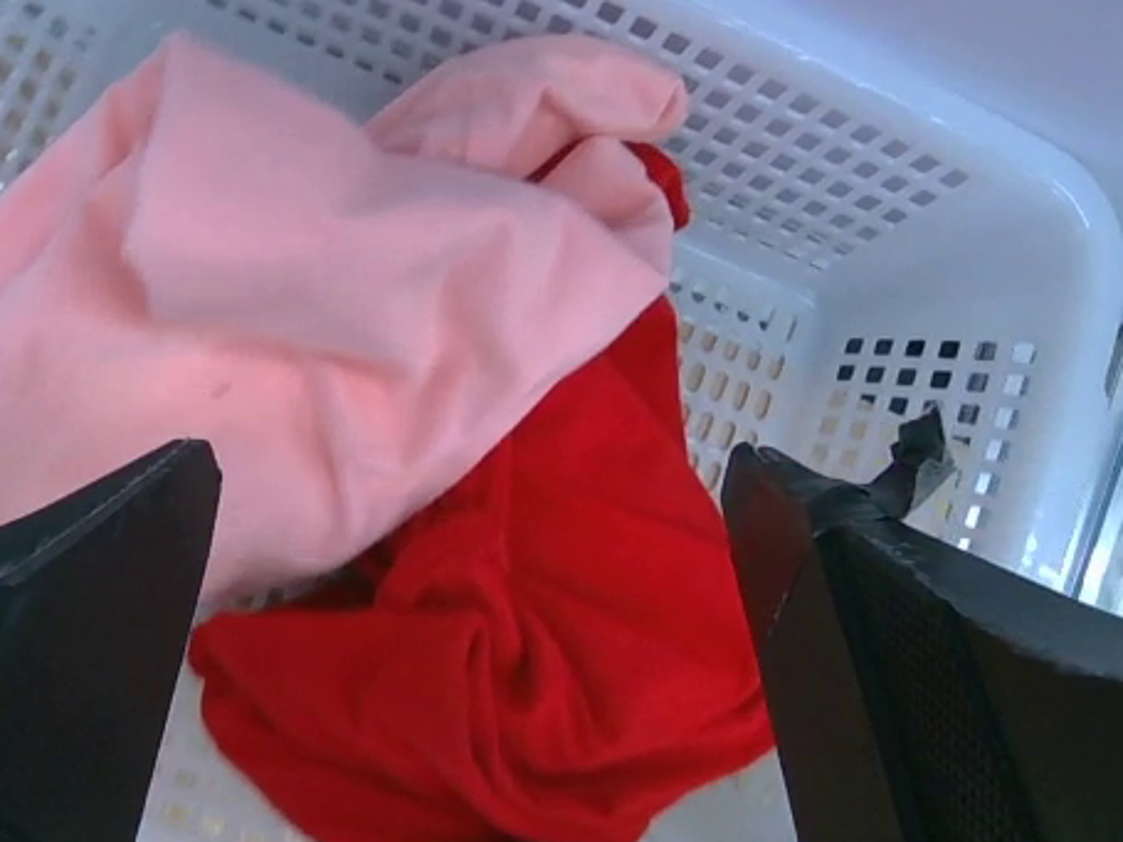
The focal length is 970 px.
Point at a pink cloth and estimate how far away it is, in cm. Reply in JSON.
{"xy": [287, 285], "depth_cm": 21.1}
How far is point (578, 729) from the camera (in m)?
0.256
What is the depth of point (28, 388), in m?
0.226
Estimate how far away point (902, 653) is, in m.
0.092
